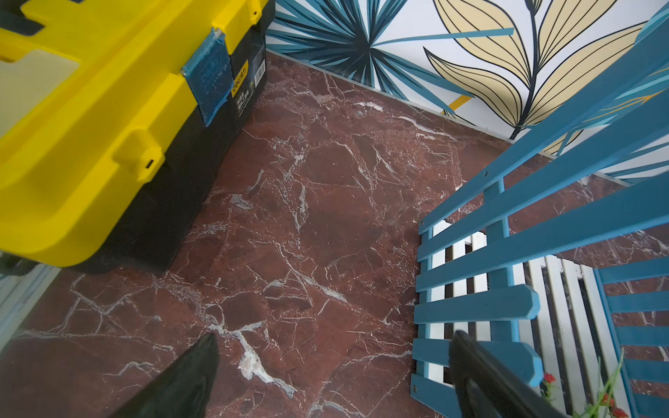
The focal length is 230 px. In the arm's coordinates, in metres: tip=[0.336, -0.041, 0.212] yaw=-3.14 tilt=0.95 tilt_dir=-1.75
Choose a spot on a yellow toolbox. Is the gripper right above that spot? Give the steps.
Yellow toolbox: pixel (91, 126)
Spot straight below the gripper: (292, 335)
Gap right in the picture ≈ -0.141 m
Gap up in the picture ≈ 0.105 m
Picture right, in the arm's axes = (cos(yaw), sin(yaw)) = (cos(-3.14), sin(-3.14)) = (-1.000, -0.002)
Picture up, in the arm's axes = (-sin(yaw), cos(yaw)) = (0.002, -1.000)
Move = gap right × picture right + gap up × picture up = -0.141 × (-1.000, -0.002) + 0.105 × (0.002, -1.000) = (0.141, -0.105) m
Target = tip + move = (0.336, -0.041) + (0.141, -0.105) = (0.477, -0.146) m
Length of the move = √(0.141² + (-0.105)²) = 0.176 m
Lined up (within 0.02 m)? 0.176 ≥ 0.02, so no
